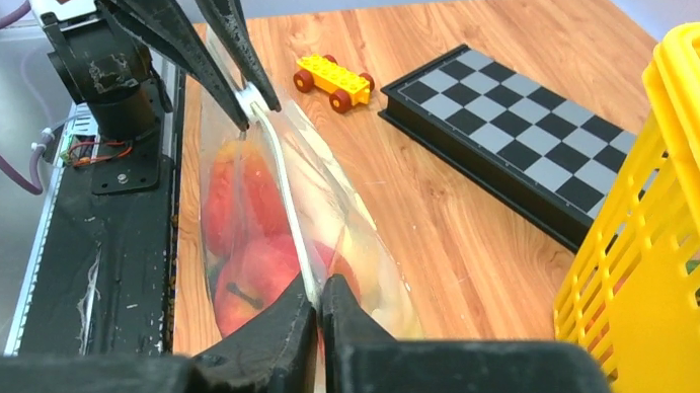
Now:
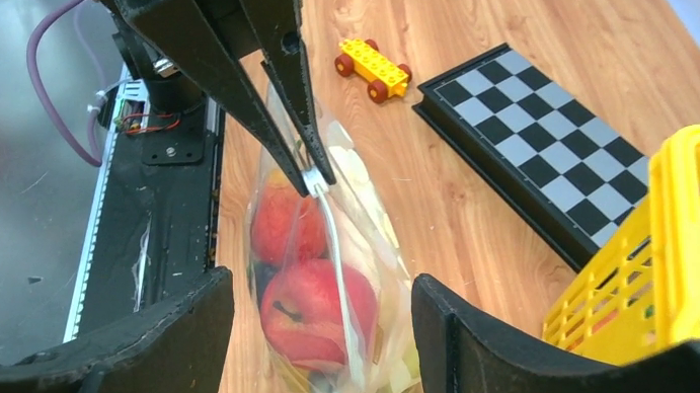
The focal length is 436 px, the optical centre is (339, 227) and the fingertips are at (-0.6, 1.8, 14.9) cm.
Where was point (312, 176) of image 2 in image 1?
[247, 94]
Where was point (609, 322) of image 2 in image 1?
[632, 274]
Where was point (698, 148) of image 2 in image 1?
[695, 47]
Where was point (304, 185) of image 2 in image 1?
[238, 107]
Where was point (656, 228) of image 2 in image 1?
[670, 135]
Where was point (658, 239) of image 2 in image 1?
[676, 145]
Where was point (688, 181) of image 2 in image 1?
[695, 71]
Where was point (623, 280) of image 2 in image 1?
[638, 218]
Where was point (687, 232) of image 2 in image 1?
out of view
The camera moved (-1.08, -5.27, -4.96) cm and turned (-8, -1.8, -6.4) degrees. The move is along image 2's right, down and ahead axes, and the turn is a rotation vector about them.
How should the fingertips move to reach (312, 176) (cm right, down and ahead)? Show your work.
Same point in image 1: (247, 94)
Lens distortion: small
Corrected for the turn = (247, 94) rotated by (8, 1.8, 6.4) degrees = (276, 16)
Parallax in y = 16 − 176 = -160 px
Pixels from centre = 16 − 227 = -211 px
Depth = (focal length × move down − pixels from centre × move ahead) ÷ parallax = (436 × (-5.27) − (-211) × (-4.96)) ÷ (-160) = (-2297.72 − 1046.56) ÷ (-160) = -3344.28 ÷ (-160) = 20.9 cm
Right of the camera = (x − centre x) × depth ÷ focal length = (312 − 339) × 20.9 ÷ 436 = -1.3 cm
Down from the camera = (y − centre y) × depth ÷ focal length = (176 − 227) × 20.9 ÷ 436 = -2.4 cm
Offset = (right, down, depth) − fingertips = (-1.3, -2.4, 20.9) − (-0.6, 1.8, 14.9) = (-0.7, -4.2, 6.0) cm
Between the fingers? no
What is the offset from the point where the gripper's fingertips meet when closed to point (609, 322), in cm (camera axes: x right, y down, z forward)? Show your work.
Same point in image 1: (632, 274)
Lens distortion: small
Corrected for the turn = (632, 274) rotated by (8, 1.8, 6.4) degrees = (645, 247)
Parallax in y = 247 − 322 = -75 px
Pixels from centre = 247 − 227 = 20 px
Depth = (focal length × move down − pixels from centre × move ahead) ÷ parallax = (436 × (-5.27) − 20 × (-4.96)) ÷ (-75) = (-2297.72 − (-99.2)) ÷ (-75) = -2198.52 ÷ (-75) = 29.3 cm
Right of the camera ≈ 18.4 cm
Down from the camera ≈ 6.5 cm
Offset = (right, down, depth) − fingertips = (18.4, 6.5, 29.3) − (-0.6, 1.8, 14.9) = (19.0, 4.7, 14.4) cm
Between the fingers? no
